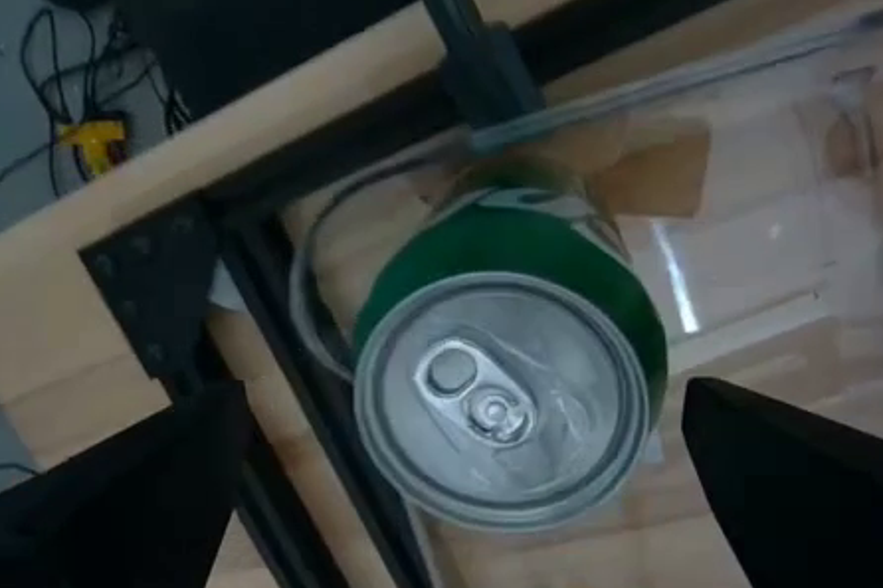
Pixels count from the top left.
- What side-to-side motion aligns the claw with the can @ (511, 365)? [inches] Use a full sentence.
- The side-to-side move that centers the gripper on the can @ (511, 365) is 0.4 in right.
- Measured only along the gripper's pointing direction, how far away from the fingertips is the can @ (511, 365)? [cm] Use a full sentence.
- The forward offset of the can @ (511, 365) from the gripper's fingertips along the gripper's axis is 1.1 cm.
